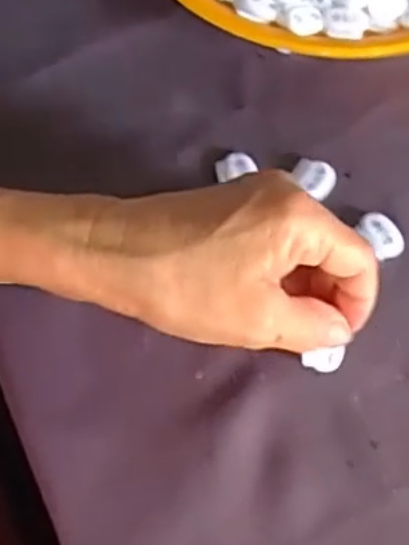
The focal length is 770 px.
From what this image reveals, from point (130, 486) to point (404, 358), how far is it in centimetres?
12.4

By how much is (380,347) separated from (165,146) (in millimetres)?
150

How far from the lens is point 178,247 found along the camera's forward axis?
0.29m

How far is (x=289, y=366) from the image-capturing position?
345 millimetres

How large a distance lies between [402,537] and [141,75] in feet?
0.84

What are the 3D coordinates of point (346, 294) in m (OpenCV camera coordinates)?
(0.059, 0.009, 0.321)

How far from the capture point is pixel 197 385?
346mm

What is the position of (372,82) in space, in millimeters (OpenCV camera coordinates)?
(89, -101, 395)

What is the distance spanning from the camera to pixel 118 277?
0.957 ft

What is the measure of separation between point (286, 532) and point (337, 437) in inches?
1.61

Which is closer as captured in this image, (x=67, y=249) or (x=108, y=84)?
(x=67, y=249)

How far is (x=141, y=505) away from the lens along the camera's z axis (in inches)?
12.94

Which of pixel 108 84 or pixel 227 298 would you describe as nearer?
pixel 227 298

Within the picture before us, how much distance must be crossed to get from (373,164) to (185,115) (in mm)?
102

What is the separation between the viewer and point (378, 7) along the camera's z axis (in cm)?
38.2

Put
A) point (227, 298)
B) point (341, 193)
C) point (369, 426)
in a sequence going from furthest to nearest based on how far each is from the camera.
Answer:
point (341, 193) → point (369, 426) → point (227, 298)

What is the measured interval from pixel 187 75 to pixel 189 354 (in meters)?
0.15

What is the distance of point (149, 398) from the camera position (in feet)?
1.14

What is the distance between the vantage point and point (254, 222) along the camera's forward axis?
0.948ft

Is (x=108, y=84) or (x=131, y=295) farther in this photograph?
(x=108, y=84)

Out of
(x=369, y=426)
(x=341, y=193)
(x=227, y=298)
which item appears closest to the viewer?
(x=227, y=298)

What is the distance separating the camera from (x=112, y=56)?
42.4 cm

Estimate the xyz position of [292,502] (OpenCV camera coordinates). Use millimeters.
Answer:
(36, 89, 324)
